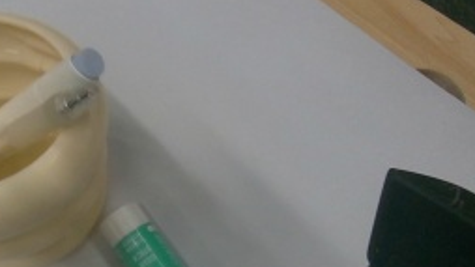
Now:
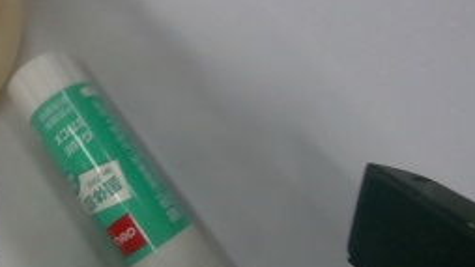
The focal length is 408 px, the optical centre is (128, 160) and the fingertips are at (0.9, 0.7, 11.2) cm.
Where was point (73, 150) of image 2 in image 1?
[144, 265]
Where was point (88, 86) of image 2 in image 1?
[151, 225]
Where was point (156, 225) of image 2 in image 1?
out of view
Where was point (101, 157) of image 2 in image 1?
out of view
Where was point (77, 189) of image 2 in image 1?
out of view
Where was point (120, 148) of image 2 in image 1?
[173, 264]
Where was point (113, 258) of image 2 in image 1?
out of view
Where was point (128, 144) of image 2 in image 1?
[177, 261]
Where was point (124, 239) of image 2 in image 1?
out of view
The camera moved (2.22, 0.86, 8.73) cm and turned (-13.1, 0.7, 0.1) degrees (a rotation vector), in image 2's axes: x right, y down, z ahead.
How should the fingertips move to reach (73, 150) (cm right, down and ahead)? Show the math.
In image 1: (144, 265)
Lens distortion: small
Without the rotation = (144, 265) rotated by (13.1, -0.7, -0.1) degrees = (139, 169)
Shift in x = 139 − 73 = 66 px
Pixels from centre = 139 − 128 = 11 px
Depth = (focal length × move right − pixels from centre × move ahead) ÷ shift = (408 × 2.22 − 11 × 8.73) ÷ 66 = (905.76 − 96.03) ÷ 66 = 809.73 ÷ 66 = 12.3 cm
Right of the camera = (x − centre x) × depth ÷ focal length = (73 − 128) × 12.3 ÷ 408 = -1.7 cm
Down from the camera = (y − centre y) × depth ÷ focal length = (150 − 160) × 12.3 ÷ 408 = -0.3 cm
From the fingertips = (right, down, depth) − fingertips = (-1.7, -0.3, 12.3) − (0.9, 0.7, 11.2) = (-2.6, -1.0, 1.1) cm
Between the fingers? maybe
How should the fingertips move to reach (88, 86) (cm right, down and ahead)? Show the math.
In image 1: (151, 225)
Lens distortion: small
Without the rotation = (151, 225) rotated by (13.1, -0.7, -0.1) degrees = (146, 131)
Shift in x = 146 − 88 = 58 px
Pixels from centre = 146 − 128 = 18 px
Depth = (focal length × move right − pixels from centre × move ahead) ÷ shift = (408 × 2.22 − 18 × 8.73) ÷ 58 = (905.76 − 157.14) ÷ 58 = 748.62 ÷ 58 = 12.9 cm
Right of the camera = (x − centre x) × depth ÷ focal length = (88 − 128) × 12.9 ÷ 408 = -1.3 cm
Down from the camera = (y − centre y) × depth ÷ focal length = (86 − 160) × 12.9 ÷ 408 = -2.3 cm
From the fingertips = (right, down, depth) − fingertips = (-1.3, -2.3, 12.9) − (0.9, 0.7, 11.2) = (-2.2, -3.0, 1.7) cm
Between the fingers? no
